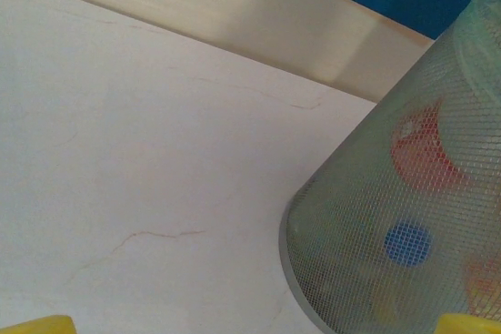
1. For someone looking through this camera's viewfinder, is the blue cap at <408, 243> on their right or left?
Right
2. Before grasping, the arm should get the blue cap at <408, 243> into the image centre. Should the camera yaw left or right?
Right
